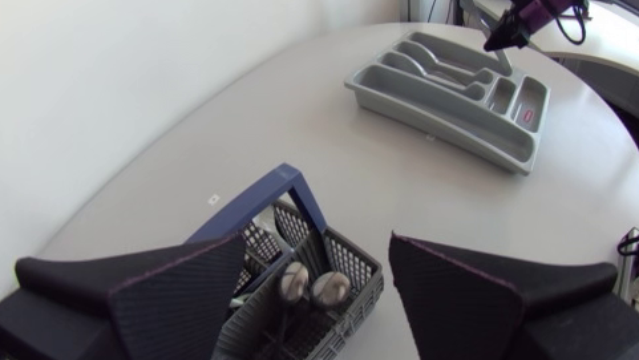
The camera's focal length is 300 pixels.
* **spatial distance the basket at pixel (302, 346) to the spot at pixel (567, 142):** 56 centimeters
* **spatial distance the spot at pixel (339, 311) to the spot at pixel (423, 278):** 18 centimeters
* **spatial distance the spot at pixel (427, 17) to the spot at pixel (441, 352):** 139 centimeters
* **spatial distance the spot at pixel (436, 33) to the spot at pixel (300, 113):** 49 centimeters
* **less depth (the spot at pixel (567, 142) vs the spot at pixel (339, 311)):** The spot at pixel (339, 311)
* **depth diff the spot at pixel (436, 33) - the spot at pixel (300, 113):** 15 centimeters
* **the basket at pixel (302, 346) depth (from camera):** 28 centimeters
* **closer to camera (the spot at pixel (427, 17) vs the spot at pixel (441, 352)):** The spot at pixel (441, 352)
